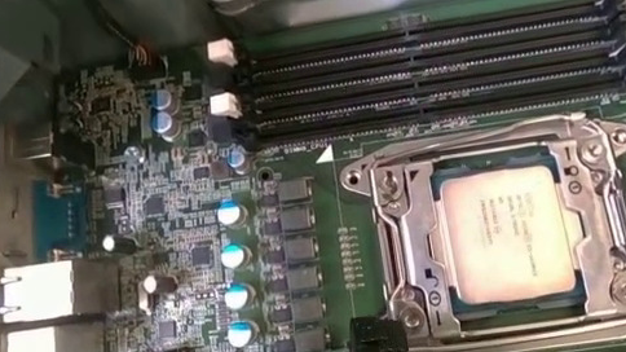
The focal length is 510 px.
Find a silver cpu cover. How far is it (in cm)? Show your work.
Location: (498, 234)
Endpoints: (490, 130), (529, 349)
Apparent span = √((529 - 490)² + (349 - 130)²) = 222 px
True span ≈ 7.4 cm
Distance from the camera = focal length × true span / apparent span = 510 × 7.4 / 222 = 17.0 cm
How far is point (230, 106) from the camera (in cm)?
17.5
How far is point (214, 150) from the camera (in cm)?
19.1
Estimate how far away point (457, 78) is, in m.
0.185
